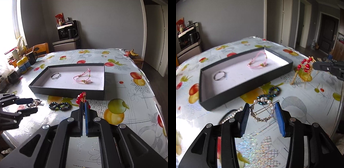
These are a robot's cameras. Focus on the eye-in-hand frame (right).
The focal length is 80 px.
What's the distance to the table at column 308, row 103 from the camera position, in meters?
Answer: about 0.178 m
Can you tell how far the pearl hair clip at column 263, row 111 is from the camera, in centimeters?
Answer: about 17.3 cm
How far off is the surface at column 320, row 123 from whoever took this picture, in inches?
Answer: about 5.3 in
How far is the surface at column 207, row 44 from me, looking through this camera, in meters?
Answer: about 1.044 m
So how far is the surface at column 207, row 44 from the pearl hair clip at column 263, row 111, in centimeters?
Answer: about 147.7 cm
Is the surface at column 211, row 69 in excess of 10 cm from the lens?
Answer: yes
